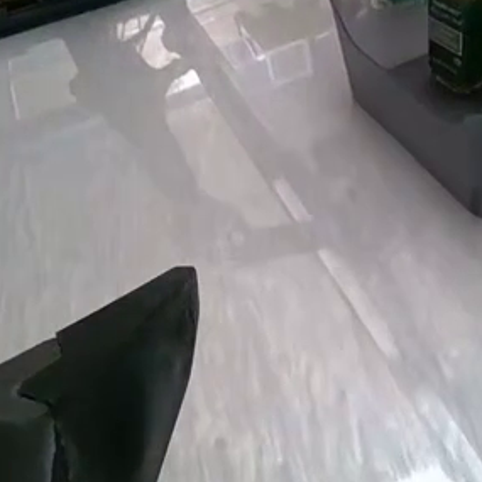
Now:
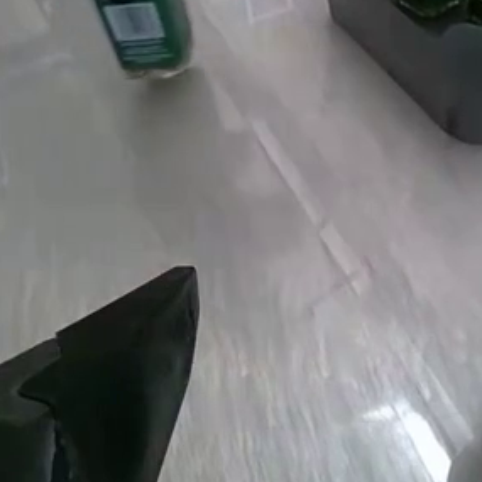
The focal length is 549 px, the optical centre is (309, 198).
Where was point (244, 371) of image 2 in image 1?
[279, 456]
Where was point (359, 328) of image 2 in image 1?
[392, 411]
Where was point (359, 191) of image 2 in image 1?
[386, 271]
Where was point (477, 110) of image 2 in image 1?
out of view
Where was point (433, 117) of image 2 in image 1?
[456, 195]
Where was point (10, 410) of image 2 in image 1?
on the gripper
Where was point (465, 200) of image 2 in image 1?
out of view
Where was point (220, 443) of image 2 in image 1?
out of view
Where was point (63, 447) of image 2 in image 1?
on the gripper
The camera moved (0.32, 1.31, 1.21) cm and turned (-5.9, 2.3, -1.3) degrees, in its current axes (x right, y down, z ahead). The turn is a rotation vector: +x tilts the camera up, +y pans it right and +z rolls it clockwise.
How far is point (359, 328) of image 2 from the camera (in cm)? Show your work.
Same point in image 1: (392, 411)
Lens distortion: small
Corrected for the turn = (392, 411) rotated by (5.9, -2.3, 1.3) degrees = (363, 349)
Shift in y = 349 - 328 = 21 px
Pixels from centre = 349 - 198 = 151 px
Depth = (focal length * move down - pixels from centre * move ahead) / shift = (549 * 1.31 - 151 * 1.21) / 21 = (719.19 - 182.71) / 21 = 536.48 / 21 = 25.5 cm
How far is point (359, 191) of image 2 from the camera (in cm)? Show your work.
Same point in image 1: (386, 271)
Lens distortion: small
Corrected for the turn = (386, 271) rotated by (5.9, -2.3, 1.3) degrees = (362, 215)
Shift in y = 215 - 191 = 24 px
Pixels from centre = 215 - 198 = 17 px
Depth = (focal length * move down - pixels from centre * move ahead) / shift = (549 * 1.31 - 17 * 1.21) / 24 = (719.19 - 20.57) / 24 = 698.62 / 24 = 29.1 cm
